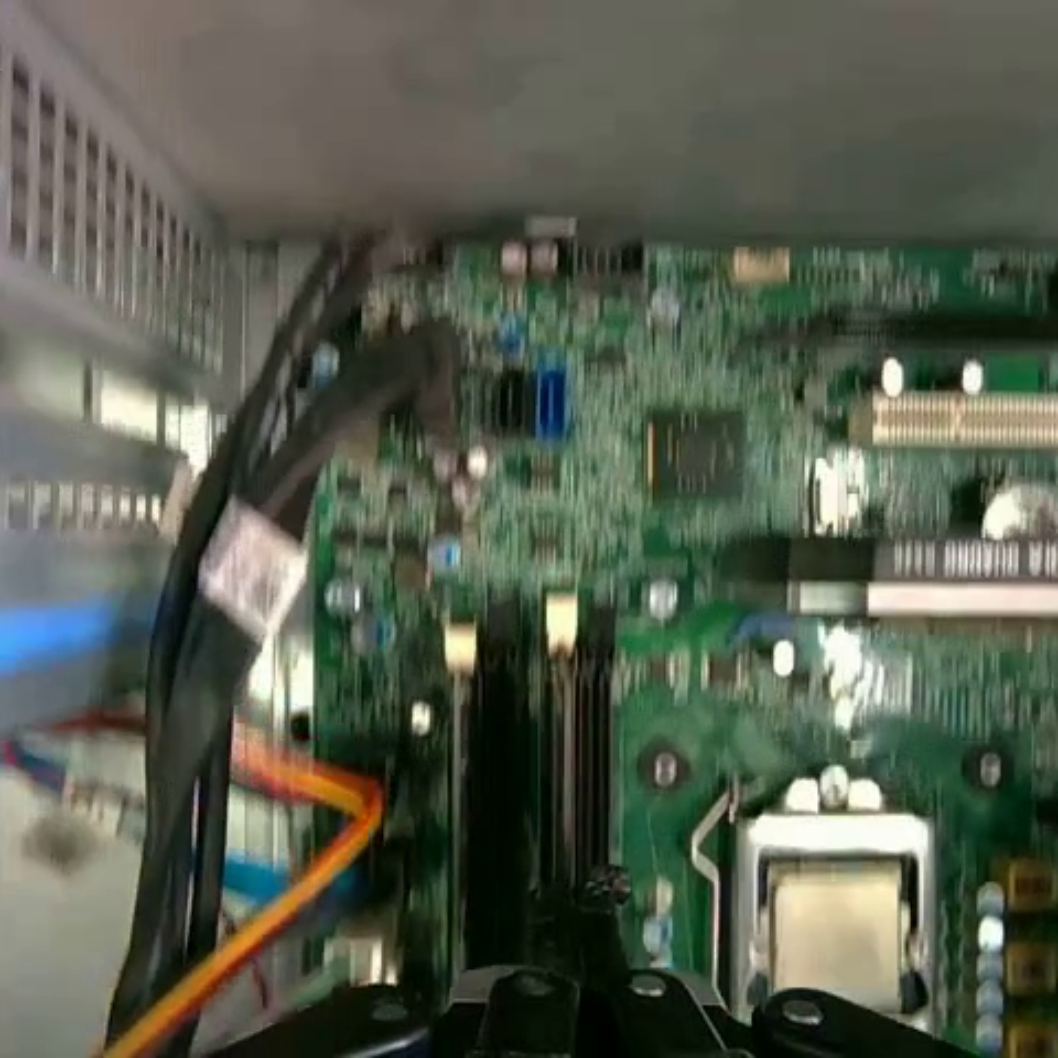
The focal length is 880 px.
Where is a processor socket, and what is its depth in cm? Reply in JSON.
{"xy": [834, 887], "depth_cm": 19.3}
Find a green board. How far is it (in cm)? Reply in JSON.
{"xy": [697, 428], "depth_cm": 19.8}
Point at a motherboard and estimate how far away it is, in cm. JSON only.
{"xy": [790, 596], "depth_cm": 13.4}
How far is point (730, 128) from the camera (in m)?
0.150
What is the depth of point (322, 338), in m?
0.154
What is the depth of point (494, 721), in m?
0.191
